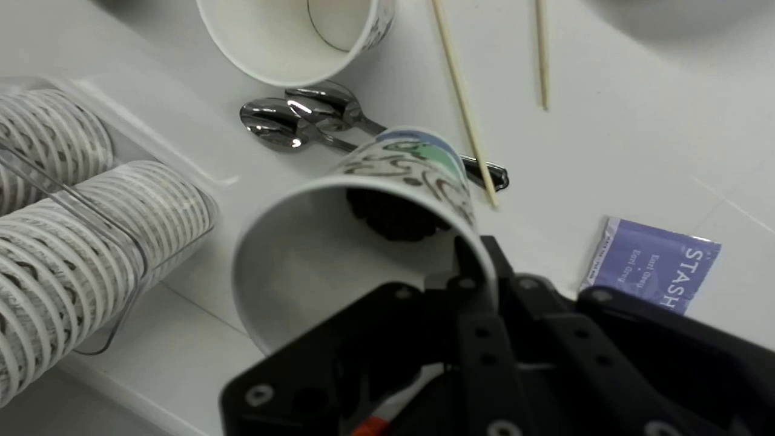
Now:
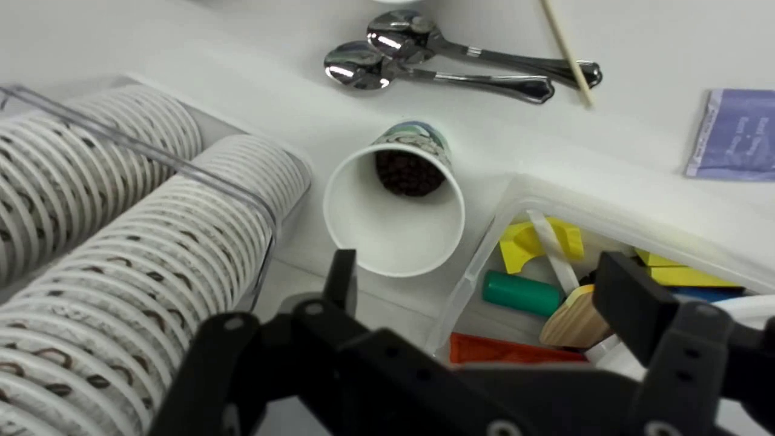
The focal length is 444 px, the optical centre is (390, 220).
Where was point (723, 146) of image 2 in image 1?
[615, 273]
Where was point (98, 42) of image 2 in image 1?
[26, 40]
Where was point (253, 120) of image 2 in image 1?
[168, 149]
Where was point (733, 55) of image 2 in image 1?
[632, 189]
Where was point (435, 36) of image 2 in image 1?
[352, 111]
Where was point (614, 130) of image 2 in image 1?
[515, 235]
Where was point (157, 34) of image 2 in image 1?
[86, 46]
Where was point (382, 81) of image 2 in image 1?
[295, 141]
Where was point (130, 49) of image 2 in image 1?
[57, 54]
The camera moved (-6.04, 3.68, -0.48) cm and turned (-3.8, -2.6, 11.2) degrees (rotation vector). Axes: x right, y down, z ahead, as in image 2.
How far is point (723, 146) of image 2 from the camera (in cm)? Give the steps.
Same point in image 1: (615, 273)
Lens distortion: small
With the camera's turn undone = (615, 273) rotated by (3.8, 2.6, -11.2) degrees = (644, 197)
Parallax in x = 644 - 723 = -79 px
Pixels from centre = 644 - 390 = 254 px
Depth = (focal length * move right - pixels from centre * move ahead) / parallax = (444 * (-6.04) - 254 * (-0.48)) / (-79) = (-2681.76 - (-121.92)) / (-79) = -2559.84 / (-79) = 32.4 cm
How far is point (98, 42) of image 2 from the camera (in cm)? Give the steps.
Same point in image 1: (26, 40)
Lens distortion: small
With the camera's turn undone = (26, 40) rotated by (3.8, 2.6, -11.2) degrees = (20, 85)
Parallax in x = 20 - 98 = -78 px
Pixels from centre = 20 - 390 = -370 px
Depth = (focal length * move right - pixels from centre * move ahead) / parallax = (444 * (-6.04) - (-370) * (-0.48)) / (-78) = (-2681.76 - 177.6) / (-78) = -2859.36 / (-78) = 36.7 cm
